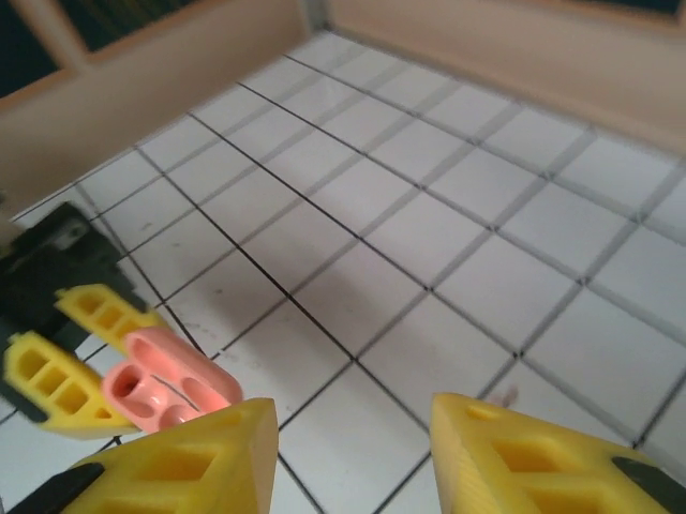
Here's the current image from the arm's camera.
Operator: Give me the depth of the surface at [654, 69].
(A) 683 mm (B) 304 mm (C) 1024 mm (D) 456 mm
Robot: (D) 456 mm
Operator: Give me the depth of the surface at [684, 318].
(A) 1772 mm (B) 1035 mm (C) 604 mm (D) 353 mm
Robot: (D) 353 mm
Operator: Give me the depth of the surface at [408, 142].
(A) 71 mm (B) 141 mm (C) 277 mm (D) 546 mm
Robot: (D) 546 mm
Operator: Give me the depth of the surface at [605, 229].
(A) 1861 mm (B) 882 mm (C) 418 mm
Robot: (C) 418 mm
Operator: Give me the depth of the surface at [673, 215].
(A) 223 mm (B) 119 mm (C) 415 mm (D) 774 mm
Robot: (C) 415 mm
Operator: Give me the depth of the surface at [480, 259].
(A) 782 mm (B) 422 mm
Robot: (B) 422 mm
